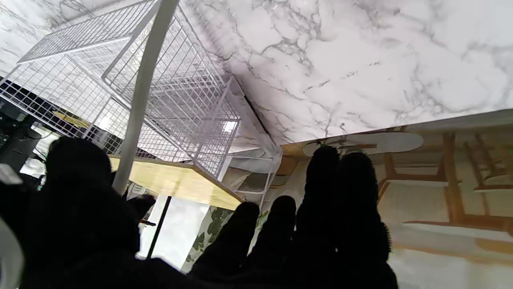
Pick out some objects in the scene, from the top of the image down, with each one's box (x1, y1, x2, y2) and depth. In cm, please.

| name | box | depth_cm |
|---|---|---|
| wooden chair | [464, 134, 513, 193] | 46.4 |
| wooden chair | [378, 153, 448, 203] | 51.6 |
| wooden chair | [270, 156, 298, 188] | 92.5 |

